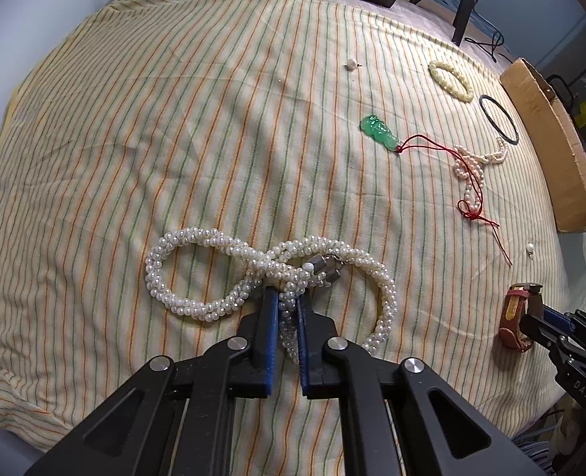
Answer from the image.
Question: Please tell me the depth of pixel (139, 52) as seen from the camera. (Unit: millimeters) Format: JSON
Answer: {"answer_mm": 133}

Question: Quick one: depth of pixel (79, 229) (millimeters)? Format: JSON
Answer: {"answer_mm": 104}

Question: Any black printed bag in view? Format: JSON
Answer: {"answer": false}

